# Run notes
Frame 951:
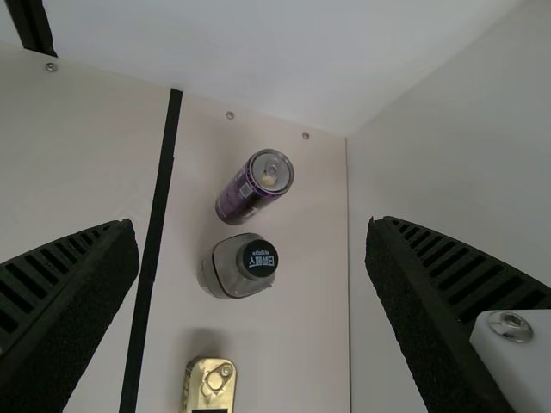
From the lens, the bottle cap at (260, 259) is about 13.0 inches away.
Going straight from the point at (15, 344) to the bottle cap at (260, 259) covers 10.7 inches.
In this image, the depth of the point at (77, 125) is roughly 17.9 inches.
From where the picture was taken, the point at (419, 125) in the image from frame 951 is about 18.5 inches away.
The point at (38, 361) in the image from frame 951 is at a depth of 2.5 inches.
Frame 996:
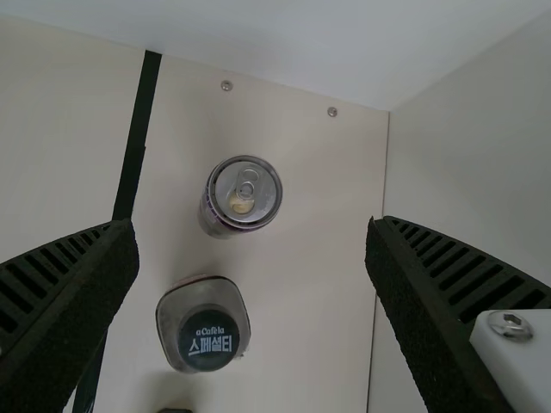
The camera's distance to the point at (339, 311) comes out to 16.1 inches.
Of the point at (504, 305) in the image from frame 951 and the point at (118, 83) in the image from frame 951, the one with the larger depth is the point at (118, 83) in the image from frame 951.
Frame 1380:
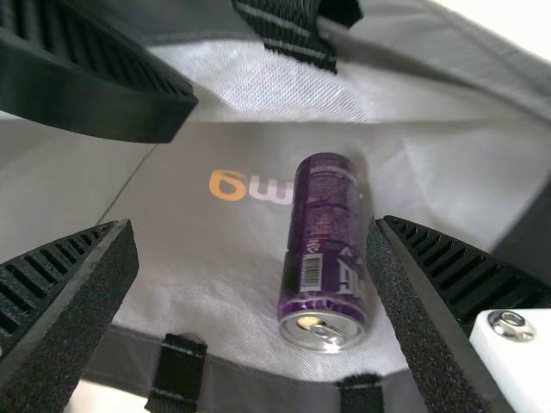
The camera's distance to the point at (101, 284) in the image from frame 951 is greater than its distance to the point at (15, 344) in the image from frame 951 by 1.1 inches.
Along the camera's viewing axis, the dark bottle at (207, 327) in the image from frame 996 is 8.3 inches out.
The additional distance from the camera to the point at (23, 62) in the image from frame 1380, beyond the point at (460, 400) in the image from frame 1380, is 1.0 inches.
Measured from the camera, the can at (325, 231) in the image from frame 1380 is 9.4 inches away.
